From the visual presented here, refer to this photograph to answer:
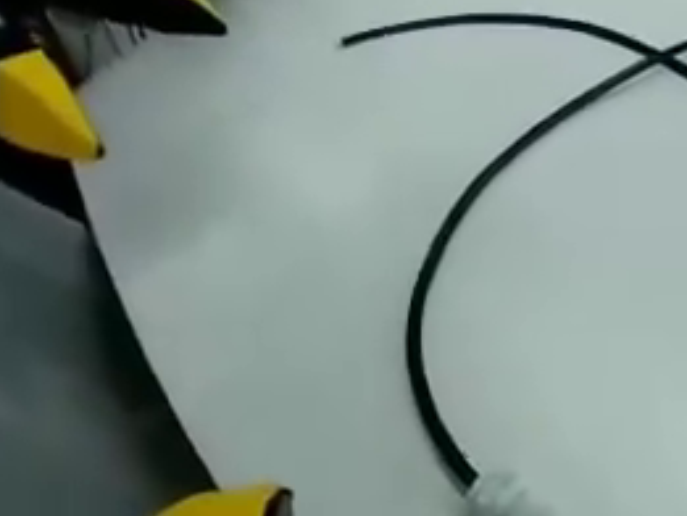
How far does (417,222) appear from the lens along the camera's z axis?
10.76 inches

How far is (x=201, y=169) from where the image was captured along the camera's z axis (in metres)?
0.37

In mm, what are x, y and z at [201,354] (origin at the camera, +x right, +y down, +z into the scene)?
(-74, 47, 273)

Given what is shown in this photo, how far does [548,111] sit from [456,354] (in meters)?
0.16

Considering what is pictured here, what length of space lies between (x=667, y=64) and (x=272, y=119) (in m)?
0.26

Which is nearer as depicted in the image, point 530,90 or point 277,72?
point 530,90

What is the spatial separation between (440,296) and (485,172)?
7.4cm

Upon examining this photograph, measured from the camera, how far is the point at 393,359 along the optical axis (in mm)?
233

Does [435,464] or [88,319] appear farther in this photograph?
[88,319]

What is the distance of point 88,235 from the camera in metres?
0.39

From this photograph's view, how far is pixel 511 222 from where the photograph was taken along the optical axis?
25.3 centimetres

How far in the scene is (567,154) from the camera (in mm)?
268

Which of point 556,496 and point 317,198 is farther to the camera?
point 317,198

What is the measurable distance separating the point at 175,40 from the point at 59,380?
1.299 feet

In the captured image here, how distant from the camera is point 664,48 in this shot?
0.968ft

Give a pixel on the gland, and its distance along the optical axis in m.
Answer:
(506, 509), 0.170 m

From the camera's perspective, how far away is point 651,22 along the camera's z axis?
31.6 cm

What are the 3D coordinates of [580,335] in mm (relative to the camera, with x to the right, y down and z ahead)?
(94, 32, 207)
